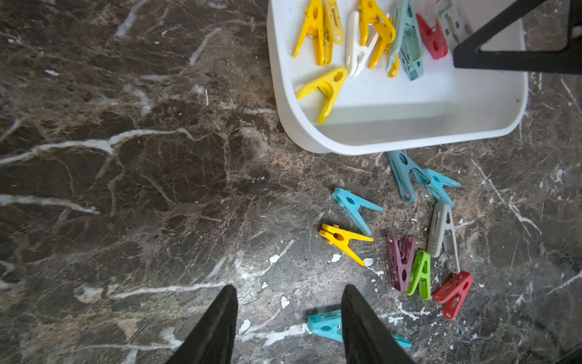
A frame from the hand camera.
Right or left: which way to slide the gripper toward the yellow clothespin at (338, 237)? right
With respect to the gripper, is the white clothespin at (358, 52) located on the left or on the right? right
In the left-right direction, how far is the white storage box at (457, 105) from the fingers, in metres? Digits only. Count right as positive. 0.20
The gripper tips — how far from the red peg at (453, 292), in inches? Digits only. 10
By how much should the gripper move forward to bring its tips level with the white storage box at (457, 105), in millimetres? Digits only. 192
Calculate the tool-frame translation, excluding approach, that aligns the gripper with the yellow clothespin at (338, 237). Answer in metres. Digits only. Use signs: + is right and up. (0.05, -0.05)
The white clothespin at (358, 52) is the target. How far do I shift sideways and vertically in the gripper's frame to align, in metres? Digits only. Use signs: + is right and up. (0.07, 0.10)
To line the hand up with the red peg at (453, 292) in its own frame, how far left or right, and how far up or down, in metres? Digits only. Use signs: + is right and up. (0.19, -0.12)
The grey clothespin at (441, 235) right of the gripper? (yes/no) Yes
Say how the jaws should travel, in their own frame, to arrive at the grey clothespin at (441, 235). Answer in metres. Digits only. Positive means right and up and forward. (0.17, -0.06, 0.11)
